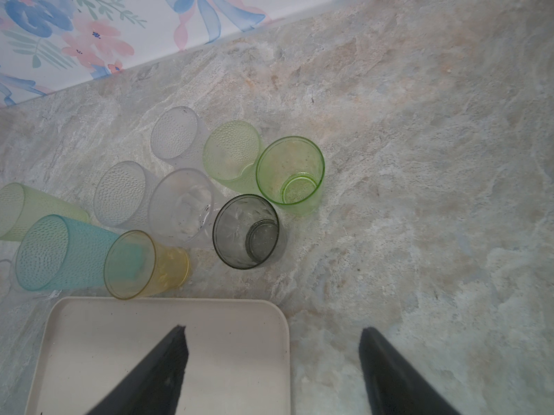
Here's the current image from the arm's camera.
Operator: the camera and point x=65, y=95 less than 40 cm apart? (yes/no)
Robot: no
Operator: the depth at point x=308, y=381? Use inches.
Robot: ~10.1 in
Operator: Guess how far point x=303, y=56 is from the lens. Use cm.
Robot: ~38.0 cm
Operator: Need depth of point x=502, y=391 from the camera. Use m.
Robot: ~0.217 m
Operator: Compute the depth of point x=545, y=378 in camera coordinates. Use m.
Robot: ~0.212 m
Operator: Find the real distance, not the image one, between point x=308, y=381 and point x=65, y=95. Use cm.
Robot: ~72.4 cm
